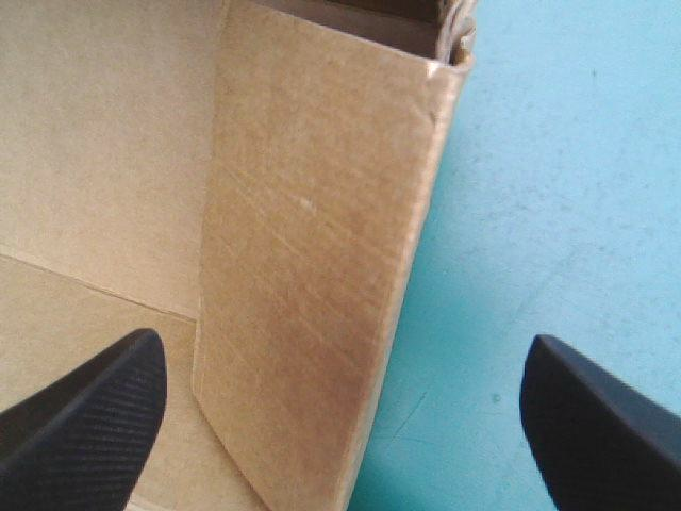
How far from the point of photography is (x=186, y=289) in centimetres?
29.6

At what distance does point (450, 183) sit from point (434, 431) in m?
0.129

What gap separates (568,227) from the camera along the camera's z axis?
26.7 cm

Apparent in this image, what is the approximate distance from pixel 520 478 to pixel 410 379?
71mm

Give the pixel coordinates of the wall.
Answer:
(318,234)

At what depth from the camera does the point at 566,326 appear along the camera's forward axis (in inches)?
10.43

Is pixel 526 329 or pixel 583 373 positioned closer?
pixel 583 373

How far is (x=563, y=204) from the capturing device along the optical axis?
268 mm

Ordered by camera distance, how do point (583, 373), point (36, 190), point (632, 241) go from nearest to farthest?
1. point (583, 373)
2. point (632, 241)
3. point (36, 190)

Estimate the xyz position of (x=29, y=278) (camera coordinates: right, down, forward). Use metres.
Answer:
(-0.180, 0.028, 0.309)

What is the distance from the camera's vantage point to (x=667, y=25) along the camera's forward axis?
0.864 ft

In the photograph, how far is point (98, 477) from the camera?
0.304 feet

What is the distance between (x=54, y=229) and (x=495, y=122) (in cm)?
25.7

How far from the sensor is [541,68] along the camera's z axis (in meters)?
0.273

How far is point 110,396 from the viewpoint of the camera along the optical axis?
0.313ft

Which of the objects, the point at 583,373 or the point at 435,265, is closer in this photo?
the point at 583,373

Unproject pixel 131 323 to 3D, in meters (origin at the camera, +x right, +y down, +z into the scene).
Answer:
(-0.114, 0.051, 0.291)

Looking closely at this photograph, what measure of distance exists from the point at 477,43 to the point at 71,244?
0.836ft
